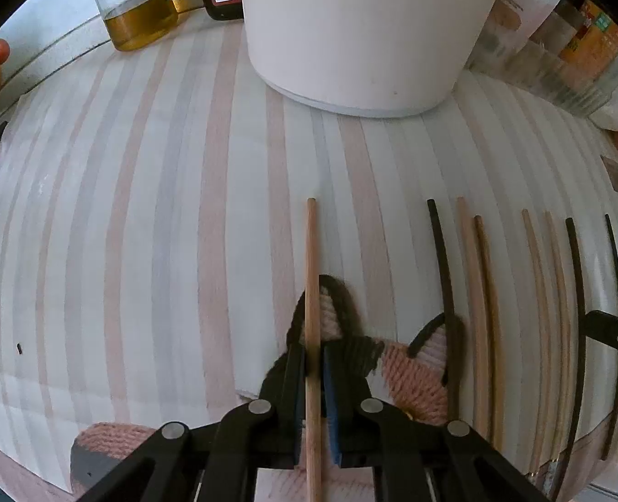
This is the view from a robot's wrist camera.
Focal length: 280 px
Work out how far point 327,490 is from the camera's viewpoint. In centimeters, please. Digits only. 9.9
Find the real distance, not the image one, between the slim tan chopstick seen at 312,287 and point 284,168. In centimeters, please. Digits only. 6.6
Estimate the distance between the camera and point 384,91. In centimeters, please. Digits only. 13.4
